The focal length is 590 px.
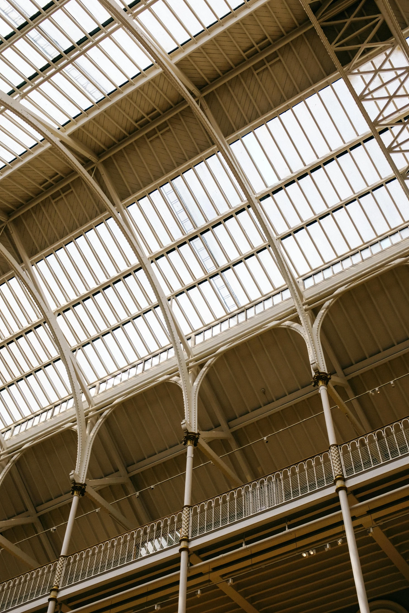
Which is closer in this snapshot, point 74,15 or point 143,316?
point 74,15

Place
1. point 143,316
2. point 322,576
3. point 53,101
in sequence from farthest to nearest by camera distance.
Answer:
point 143,316
point 53,101
point 322,576

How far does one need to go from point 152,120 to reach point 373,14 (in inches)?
351

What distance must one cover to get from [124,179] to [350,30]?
10186mm

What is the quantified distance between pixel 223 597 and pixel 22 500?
13.0 metres

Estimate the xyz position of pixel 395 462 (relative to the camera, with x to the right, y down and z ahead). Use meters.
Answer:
(5.11, 4.18, 15.84)

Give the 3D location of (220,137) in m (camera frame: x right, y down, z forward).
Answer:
(0.59, -6.24, 21.87)

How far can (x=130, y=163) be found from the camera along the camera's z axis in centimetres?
2419

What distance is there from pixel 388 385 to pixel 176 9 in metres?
15.6

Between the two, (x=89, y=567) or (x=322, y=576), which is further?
(x=89, y=567)

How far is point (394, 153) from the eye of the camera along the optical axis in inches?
881

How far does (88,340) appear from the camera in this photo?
26691 mm

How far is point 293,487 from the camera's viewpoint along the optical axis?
67.8ft

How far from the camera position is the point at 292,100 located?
22.0 m

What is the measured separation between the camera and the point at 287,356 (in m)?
23.5

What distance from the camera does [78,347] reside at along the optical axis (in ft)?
88.3

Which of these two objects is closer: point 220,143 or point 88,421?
point 220,143

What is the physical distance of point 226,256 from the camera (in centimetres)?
2433

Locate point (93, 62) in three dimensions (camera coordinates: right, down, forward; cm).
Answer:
(-392, -863, 2092)

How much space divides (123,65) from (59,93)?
254 centimetres

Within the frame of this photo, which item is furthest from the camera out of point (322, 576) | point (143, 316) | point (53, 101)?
point (143, 316)

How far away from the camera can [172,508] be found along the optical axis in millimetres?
25335

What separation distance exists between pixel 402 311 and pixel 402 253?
250 cm
